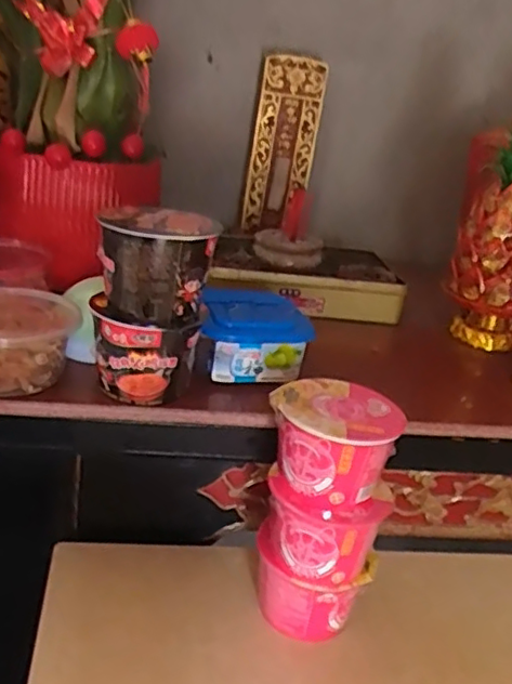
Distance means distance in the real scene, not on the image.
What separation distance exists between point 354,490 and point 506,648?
0.224 metres

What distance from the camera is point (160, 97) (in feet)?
3.086

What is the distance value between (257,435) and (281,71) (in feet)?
2.000

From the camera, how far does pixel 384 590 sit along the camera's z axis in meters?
0.626

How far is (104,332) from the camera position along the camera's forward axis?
1.743 ft

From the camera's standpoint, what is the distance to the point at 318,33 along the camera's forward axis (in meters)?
1.009

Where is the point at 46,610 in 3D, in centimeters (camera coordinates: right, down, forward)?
(-17.4, 22.3, 55.1)

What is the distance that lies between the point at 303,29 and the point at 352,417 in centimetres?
71.3

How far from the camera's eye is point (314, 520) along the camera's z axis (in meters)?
0.502

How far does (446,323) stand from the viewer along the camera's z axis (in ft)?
2.719

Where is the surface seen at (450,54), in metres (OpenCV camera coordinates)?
(0.294, -0.435, 1.014)

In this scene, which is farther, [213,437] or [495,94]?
[495,94]

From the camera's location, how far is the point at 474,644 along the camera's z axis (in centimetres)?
59.0

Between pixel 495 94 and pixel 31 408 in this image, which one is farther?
pixel 495 94

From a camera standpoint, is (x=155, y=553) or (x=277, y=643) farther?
(x=155, y=553)

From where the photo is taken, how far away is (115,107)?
28.38 inches

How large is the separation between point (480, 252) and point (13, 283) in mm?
505

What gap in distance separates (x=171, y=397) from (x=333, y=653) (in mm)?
247

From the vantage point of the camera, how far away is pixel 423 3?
1008 mm

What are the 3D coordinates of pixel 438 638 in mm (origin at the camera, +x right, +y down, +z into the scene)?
(157, 255, 588)

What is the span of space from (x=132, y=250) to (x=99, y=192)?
25.8cm

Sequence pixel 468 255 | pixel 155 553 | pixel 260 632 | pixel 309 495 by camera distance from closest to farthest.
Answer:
pixel 309 495
pixel 260 632
pixel 155 553
pixel 468 255

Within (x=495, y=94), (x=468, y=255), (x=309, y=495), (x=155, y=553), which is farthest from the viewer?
(x=495, y=94)
